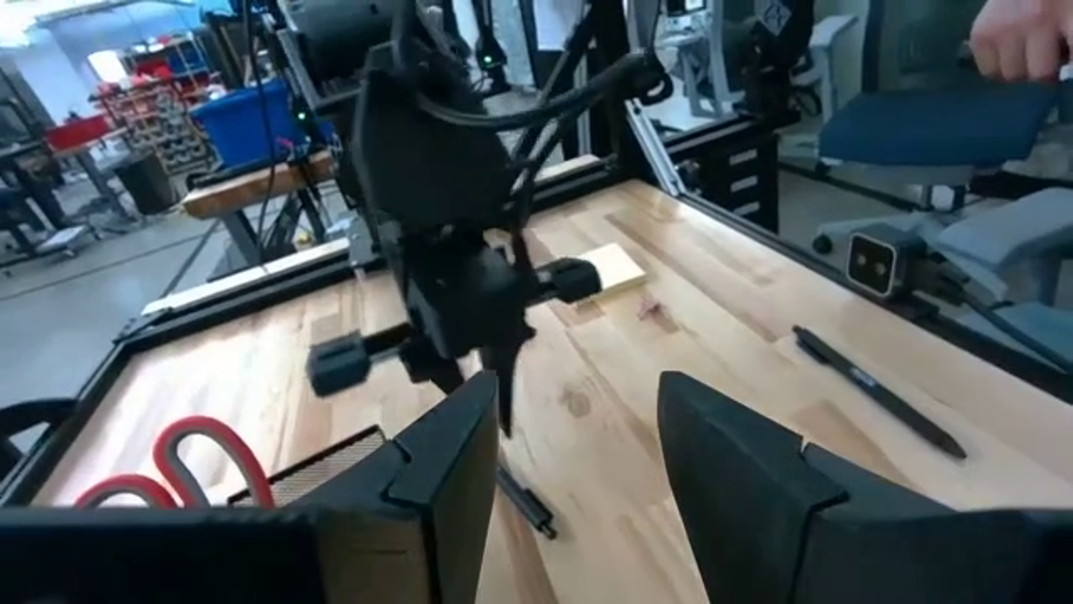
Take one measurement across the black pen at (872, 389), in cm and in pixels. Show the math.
Actual size ~ 14.0 cm
Endpoints: (793, 331), (964, 457)
Apparent size = sqrt((964 - 793)**2 + (457 - 331)**2) = 212 px
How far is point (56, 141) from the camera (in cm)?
422.0
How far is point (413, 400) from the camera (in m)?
0.478
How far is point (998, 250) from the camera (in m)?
0.718
